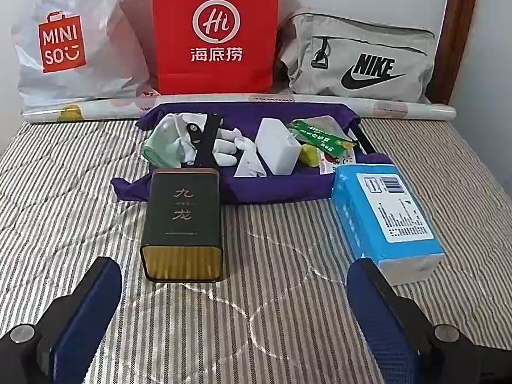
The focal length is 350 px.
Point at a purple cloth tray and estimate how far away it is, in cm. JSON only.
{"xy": [275, 188], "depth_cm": 44.4}
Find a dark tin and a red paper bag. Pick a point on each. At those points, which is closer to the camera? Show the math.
Dark tin: pixel (184, 224), depth ~ 34.0 cm
Red paper bag: pixel (215, 25), depth ~ 59.4 cm
Compare the depths: 34.0 < 59.4
Closer: dark tin
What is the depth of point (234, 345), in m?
0.306
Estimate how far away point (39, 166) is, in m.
0.498
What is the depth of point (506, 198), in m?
0.492
